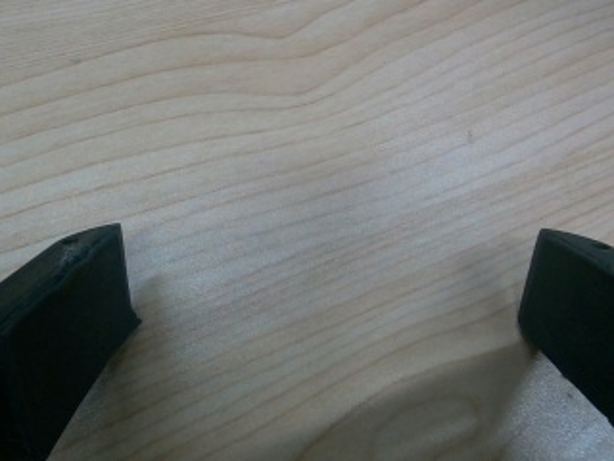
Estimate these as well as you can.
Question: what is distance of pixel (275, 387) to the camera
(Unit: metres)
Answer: approx. 0.091 meters

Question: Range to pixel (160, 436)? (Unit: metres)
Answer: approx. 0.085 meters

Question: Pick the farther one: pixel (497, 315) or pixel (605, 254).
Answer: pixel (497, 315)

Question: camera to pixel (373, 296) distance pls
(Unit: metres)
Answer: approx. 0.100 meters

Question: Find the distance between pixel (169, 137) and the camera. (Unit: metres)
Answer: approx. 0.117 meters

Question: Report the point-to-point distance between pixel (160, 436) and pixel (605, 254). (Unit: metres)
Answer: approx. 0.092 meters

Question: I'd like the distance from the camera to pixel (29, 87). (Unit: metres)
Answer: approx. 0.122 meters

